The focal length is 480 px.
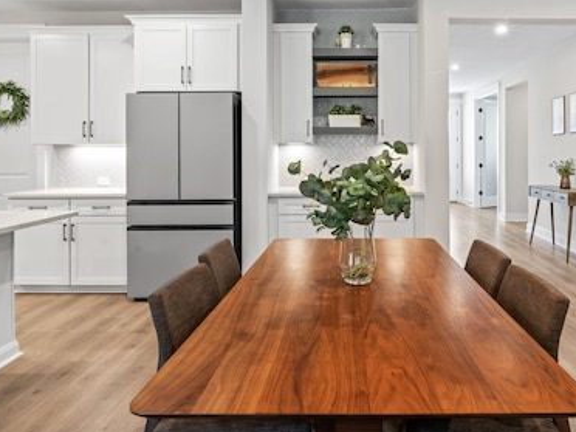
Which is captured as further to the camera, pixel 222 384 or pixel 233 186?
pixel 233 186

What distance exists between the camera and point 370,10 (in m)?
4.56

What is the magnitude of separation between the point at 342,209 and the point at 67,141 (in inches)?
154

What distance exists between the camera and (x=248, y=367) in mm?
1123

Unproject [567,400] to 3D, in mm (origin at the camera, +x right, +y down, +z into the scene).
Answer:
(537, 353, 888)

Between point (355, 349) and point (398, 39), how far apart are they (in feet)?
12.1

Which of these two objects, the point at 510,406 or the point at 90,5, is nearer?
the point at 510,406

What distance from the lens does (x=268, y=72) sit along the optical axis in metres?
4.25

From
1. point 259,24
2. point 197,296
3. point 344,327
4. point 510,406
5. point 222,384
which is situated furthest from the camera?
point 259,24

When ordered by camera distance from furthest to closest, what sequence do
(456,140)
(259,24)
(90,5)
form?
(456,140), (90,5), (259,24)

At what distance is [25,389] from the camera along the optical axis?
9.18ft

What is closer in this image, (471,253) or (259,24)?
(471,253)

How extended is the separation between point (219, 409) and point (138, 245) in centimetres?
347

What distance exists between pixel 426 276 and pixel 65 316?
3.12m

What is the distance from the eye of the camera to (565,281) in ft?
14.2

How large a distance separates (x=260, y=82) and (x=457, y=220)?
18.7 ft

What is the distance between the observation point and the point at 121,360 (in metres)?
3.12

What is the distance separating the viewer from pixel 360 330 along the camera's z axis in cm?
131

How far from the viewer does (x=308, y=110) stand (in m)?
4.45

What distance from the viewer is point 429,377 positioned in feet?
3.35

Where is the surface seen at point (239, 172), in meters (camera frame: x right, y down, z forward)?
(-0.40, -0.38, 4.23)

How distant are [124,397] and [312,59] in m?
3.12

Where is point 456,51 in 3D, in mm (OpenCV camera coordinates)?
(2339, -2285, 6295)
